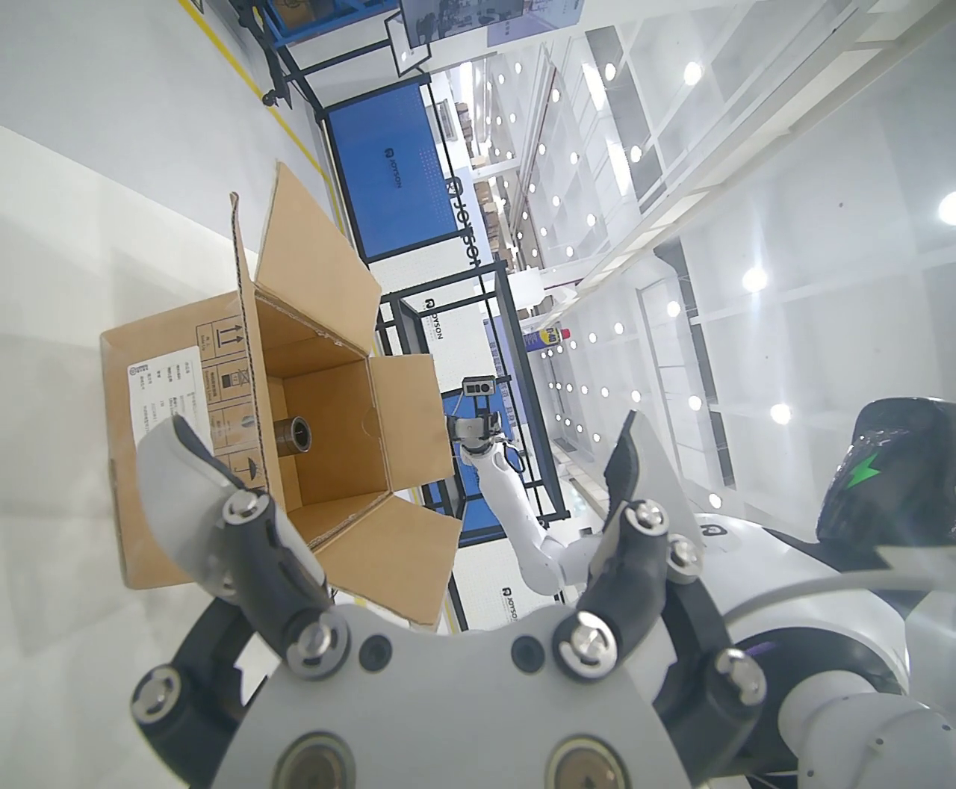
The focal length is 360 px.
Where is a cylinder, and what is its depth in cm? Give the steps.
Pixel: (290, 435)
Opposite edges: (290, 418), (296, 454)
Apparent size = sqrt((296 - 290)^2 + (454 - 418)^2) = 36 px
Physical size: about 4.9 cm
Distance from the camera = focal length * physical size / apparent size = 360 * 4.9 / 36 = 49.0 cm
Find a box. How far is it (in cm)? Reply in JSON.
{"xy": [188, 388], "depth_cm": 29.9}
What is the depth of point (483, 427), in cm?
67.6
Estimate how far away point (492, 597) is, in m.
3.433
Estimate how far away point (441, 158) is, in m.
3.347
